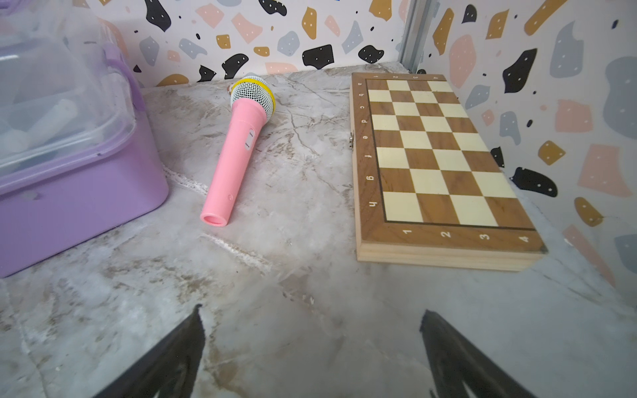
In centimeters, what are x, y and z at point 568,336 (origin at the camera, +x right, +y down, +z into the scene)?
(16.3, 8.3, 14.2)

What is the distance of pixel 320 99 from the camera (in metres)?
0.32

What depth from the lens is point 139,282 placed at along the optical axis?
168 millimetres

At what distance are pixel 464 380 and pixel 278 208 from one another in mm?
164

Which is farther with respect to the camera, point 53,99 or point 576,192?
point 576,192

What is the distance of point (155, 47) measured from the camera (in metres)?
0.36

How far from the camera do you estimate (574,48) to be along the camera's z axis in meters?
0.21

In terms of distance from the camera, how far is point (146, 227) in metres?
0.20

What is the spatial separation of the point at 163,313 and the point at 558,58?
1.336ft

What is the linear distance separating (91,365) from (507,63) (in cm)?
46.4

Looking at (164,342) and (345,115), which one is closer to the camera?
(164,342)

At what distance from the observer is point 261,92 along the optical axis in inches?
9.91

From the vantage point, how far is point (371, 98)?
26.2cm

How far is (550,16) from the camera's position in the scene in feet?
0.73

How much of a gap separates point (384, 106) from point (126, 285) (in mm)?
283

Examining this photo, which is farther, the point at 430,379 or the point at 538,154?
the point at 538,154

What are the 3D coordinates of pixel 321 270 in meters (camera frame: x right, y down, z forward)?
(0.006, 0.052, 0.171)

